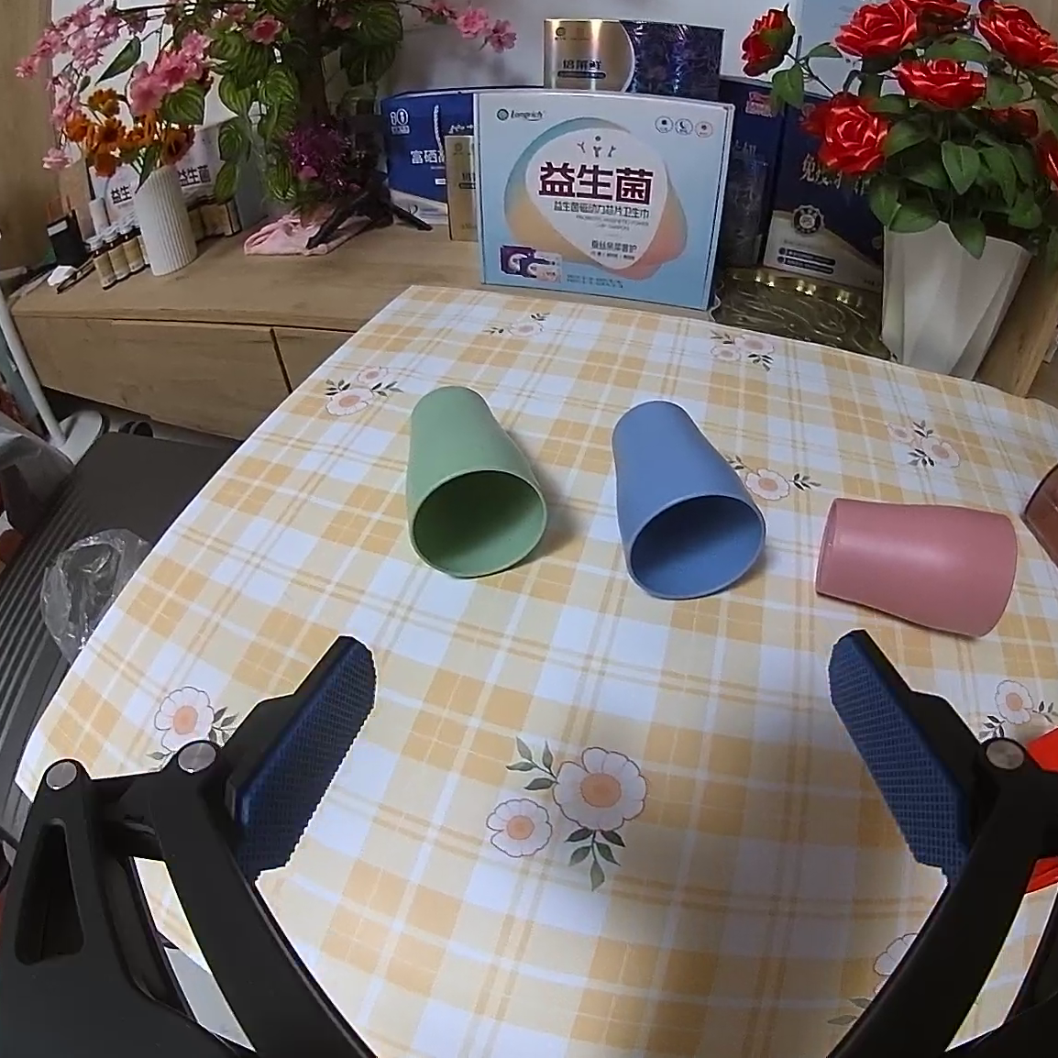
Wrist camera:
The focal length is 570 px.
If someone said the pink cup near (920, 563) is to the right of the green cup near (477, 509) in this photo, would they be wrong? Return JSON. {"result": "no"}
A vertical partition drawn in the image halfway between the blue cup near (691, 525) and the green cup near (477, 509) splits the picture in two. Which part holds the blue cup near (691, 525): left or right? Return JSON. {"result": "right"}
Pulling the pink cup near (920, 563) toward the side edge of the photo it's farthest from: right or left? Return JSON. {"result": "left"}
